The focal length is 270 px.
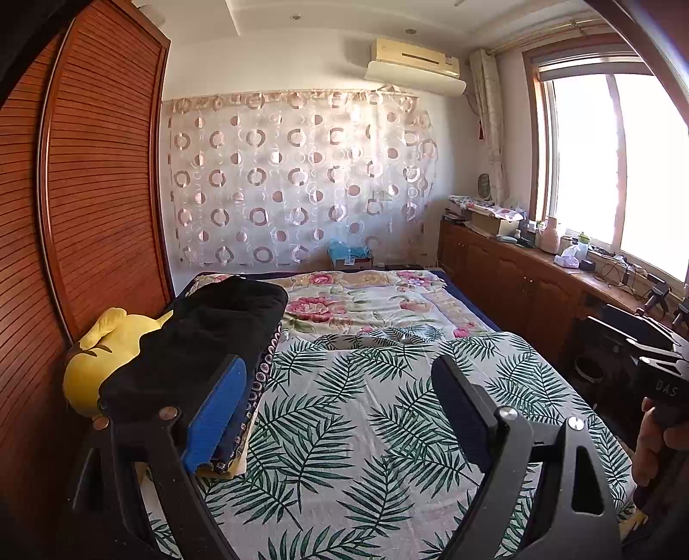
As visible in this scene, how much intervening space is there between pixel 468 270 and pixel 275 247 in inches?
59.62

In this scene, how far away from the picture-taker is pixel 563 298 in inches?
40.88

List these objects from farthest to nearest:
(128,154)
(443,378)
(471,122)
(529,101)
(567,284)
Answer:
(471,122), (529,101), (567,284), (128,154), (443,378)

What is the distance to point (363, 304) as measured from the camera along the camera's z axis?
1.214 meters

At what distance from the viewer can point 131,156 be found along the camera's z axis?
0.714m

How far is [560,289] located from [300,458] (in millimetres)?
1481

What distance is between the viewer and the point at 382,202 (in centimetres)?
204.7

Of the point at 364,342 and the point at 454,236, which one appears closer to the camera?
the point at 364,342

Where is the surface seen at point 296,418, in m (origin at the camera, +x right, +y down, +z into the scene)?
(-0.055, 0.172, 0.327)

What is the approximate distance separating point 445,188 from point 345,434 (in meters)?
2.257

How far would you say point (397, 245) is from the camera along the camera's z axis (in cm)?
219.1

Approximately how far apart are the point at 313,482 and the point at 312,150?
2.040m

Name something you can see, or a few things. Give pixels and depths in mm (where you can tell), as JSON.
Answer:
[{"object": "yellow plush toy", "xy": [103, 348]}, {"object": "cluttered wooden cabinet", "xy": [538, 275], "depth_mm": 1216}, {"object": "floral blanket", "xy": [366, 302], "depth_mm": 1236}, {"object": "slatted wooden wardrobe", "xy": [94, 172]}]

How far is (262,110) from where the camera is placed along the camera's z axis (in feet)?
5.348

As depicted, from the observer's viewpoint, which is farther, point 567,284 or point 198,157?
point 198,157

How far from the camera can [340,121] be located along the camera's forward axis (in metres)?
1.762

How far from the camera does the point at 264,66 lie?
1.487 meters

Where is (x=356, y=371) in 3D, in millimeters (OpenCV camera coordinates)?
(29, 131, 418)
